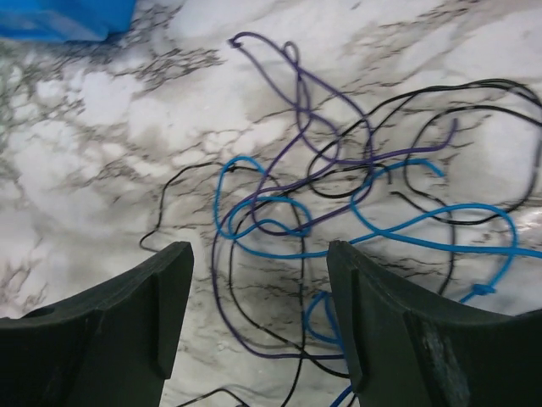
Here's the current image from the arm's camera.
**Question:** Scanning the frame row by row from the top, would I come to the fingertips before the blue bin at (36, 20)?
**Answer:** no

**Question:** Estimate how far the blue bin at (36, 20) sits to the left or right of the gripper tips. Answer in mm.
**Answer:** left: 139

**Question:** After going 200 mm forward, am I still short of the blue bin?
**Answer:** no

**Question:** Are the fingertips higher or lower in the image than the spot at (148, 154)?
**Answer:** lower

